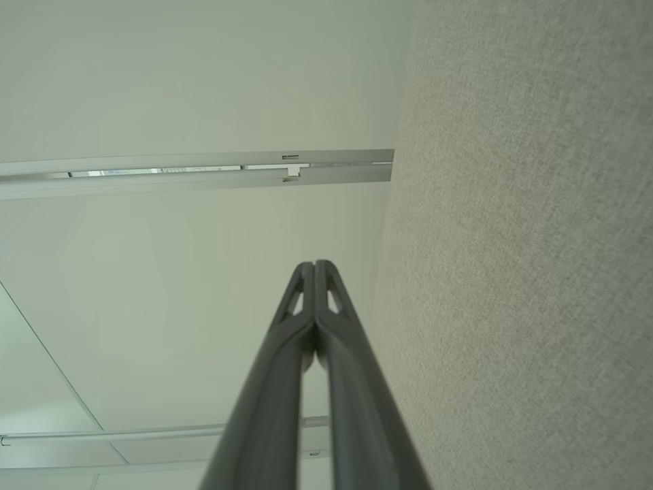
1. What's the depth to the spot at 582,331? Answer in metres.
Maybe 0.154 metres.
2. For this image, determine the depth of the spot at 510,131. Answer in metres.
Estimated at 0.193 metres.
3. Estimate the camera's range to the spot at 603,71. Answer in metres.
Somewhere near 0.137 metres.
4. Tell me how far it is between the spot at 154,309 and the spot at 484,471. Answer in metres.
roughly 0.859 metres
